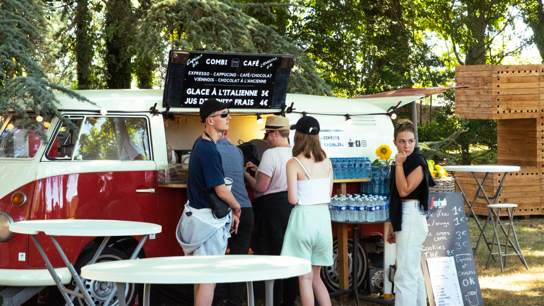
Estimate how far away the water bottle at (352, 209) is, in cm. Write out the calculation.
Edges: (350, 194), (352, 221)
Actual size ≈ 27.5 cm
Apparent size = √((352 - 350)² + (221 - 194)²) = 27 px
Focal length ≈ 610 px
Depth = focal length · actual size / apparent size = 610 · 27.5 / 27 = 621.3 cm
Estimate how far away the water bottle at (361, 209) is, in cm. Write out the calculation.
Edges: (361, 198), (360, 221)
Actual size ≈ 24.2 cm
Apparent size = √((361 - 360)² + (221 - 198)²) = 23 px
Depth = focal length · actual size / apparent size = 610 · 24.2 / 23 = 641.8 cm
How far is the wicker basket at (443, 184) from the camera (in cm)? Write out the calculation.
Edges: (429, 187), (454, 186)
Actual size ≈ 29.4 cm
Apparent size = √((454 - 429)² + (187 - 186)²) = 25 px
Depth = focal length · actual size / apparent size = 610 · 29.4 / 25 = 717.4 cm
